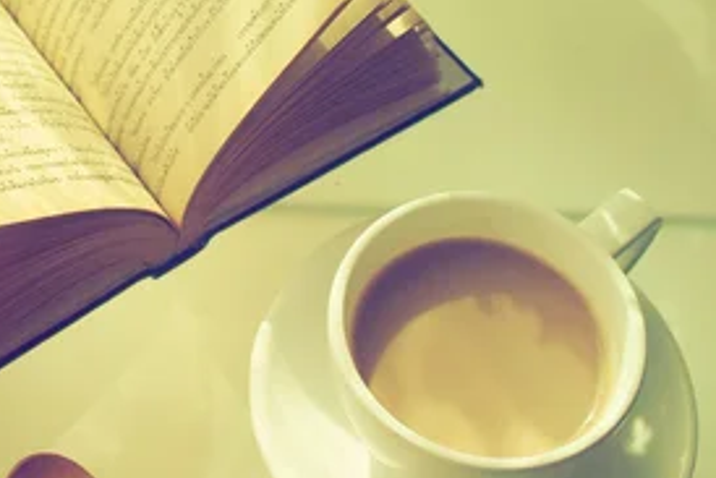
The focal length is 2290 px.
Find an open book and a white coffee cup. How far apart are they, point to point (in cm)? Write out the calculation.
Open book: at (3, 71), depth: about 77.9 cm
White coffee cup: at (570, 259), depth: about 74.6 cm
Gap in the image plane: about 19.6 cm
Depth gap = 77.9 - 74.6 = 3.3 cm
Distance = sqrt(gap in the image plane^2 + depth gap^2) = sqrt(19.6^2 + 3.3^2) = 19.9 cm
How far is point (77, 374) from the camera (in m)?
0.805
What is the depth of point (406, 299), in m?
0.753
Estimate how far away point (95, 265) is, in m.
0.772
